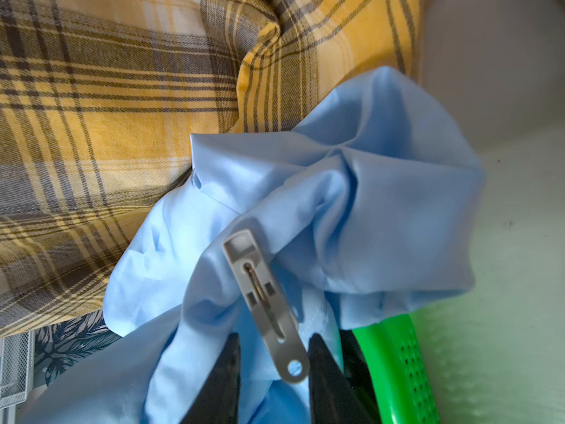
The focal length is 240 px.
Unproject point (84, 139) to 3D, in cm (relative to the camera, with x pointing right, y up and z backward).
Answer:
(-14.8, 5.1, -17.0)

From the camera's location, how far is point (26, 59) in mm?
138

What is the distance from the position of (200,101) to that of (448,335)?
0.25m

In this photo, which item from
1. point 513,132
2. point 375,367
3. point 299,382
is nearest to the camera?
point 299,382

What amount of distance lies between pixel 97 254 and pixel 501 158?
0.35 meters

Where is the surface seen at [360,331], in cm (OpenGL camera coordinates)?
(3.6, -5.2, -11.4)

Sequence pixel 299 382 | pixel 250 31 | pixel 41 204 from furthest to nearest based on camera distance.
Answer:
pixel 250 31 > pixel 41 204 > pixel 299 382

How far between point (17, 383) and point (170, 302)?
668mm

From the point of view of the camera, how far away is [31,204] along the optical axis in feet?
0.56

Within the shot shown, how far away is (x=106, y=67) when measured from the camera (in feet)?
0.54

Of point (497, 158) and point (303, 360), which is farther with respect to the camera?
point (497, 158)

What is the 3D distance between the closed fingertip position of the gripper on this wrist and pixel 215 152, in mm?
99

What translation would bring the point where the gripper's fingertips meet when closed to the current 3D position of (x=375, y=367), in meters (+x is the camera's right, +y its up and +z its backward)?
(0.045, -0.015, -0.013)

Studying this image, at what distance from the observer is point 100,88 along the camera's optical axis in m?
0.16

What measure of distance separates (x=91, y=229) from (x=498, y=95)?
0.35m

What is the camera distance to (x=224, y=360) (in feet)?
0.26

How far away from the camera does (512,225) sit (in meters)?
0.15

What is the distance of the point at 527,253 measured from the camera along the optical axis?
14.1cm

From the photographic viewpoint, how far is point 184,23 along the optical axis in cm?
18.9

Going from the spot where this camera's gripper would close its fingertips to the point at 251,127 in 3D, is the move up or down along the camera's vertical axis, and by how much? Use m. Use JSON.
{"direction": "up", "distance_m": 0.109}

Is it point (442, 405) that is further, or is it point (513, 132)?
point (442, 405)

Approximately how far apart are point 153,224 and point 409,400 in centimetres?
19.1

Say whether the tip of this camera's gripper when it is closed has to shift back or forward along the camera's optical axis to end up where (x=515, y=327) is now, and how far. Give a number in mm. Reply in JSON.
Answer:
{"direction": "forward", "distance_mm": 51}

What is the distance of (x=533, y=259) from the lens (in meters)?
0.14

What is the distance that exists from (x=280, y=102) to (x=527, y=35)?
0.14 m

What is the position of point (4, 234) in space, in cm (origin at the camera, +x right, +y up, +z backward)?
(-23.2, -1.7, -18.7)

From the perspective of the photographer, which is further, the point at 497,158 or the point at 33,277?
the point at 33,277
